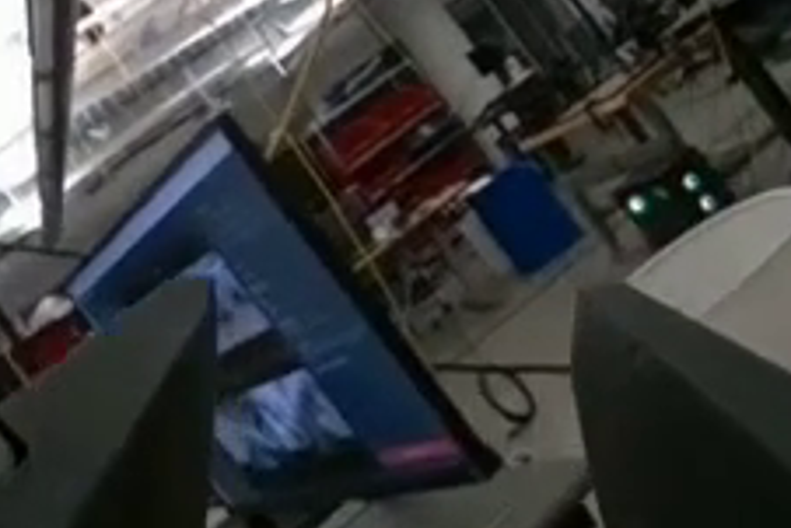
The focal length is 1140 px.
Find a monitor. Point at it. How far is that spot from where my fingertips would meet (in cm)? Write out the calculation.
Where the fingertips would meet: at (402, 326), depth ~ 10.9 cm
Monitor: at (341, 428), depth ~ 121.7 cm
Forward = object depth - fingertip depth = 121.7 - 10.9 = 110.8 cm
Right of the fingertips ~ 4.2 cm
Down from the fingertips ~ 29.8 cm
Total distance = sqrt(forward**2 + right**2 + down**2) = sqrt(110.8**2 + 4.2**2 + 29.8**2) = 114.8 cm
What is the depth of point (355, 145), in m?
5.902
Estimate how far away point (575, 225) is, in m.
6.008
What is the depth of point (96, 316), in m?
1.602
